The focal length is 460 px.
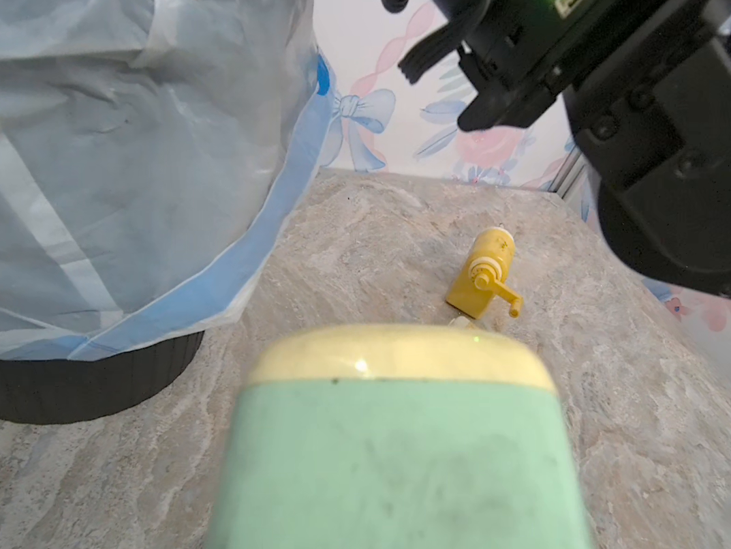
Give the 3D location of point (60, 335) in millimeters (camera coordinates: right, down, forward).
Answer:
(-134, 26, 211)

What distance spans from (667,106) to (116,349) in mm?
229

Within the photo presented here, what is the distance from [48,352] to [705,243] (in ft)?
0.822

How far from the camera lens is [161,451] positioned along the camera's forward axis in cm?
31.8

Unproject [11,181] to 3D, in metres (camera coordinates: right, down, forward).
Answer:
(-0.124, -0.030, 0.171)

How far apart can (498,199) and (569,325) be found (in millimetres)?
272

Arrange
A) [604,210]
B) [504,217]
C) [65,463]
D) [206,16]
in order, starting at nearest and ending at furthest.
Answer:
[604,210] → [206,16] → [65,463] → [504,217]

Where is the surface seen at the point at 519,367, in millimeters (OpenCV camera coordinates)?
(25, 14, 72)

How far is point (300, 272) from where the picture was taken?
1.607 feet

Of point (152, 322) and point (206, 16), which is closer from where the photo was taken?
point (206, 16)

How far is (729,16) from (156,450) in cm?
35.4

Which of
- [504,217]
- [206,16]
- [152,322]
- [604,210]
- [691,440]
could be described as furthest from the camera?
[504,217]

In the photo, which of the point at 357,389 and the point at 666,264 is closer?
the point at 357,389

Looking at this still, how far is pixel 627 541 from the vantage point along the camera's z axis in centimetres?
38.1

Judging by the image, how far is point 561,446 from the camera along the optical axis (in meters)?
0.067

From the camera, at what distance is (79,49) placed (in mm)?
142

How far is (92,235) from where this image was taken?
0.203 metres

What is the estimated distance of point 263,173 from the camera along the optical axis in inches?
8.35

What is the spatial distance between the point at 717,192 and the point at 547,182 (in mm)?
888

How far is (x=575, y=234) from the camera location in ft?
2.579

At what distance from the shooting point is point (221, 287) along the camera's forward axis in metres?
0.230

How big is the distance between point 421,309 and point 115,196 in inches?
14.12

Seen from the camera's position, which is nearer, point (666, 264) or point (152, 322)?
point (666, 264)
